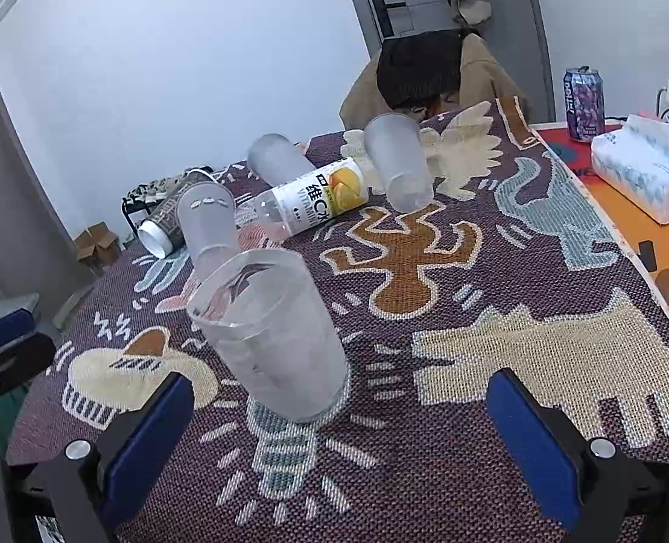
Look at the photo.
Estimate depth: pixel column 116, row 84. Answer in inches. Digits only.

70

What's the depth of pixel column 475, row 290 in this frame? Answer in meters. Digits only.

0.29

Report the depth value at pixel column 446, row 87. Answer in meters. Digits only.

0.92

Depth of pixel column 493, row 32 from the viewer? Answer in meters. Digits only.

1.39

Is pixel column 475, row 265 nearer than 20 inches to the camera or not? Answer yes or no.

Yes.

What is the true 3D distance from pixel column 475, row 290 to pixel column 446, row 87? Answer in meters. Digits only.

0.85

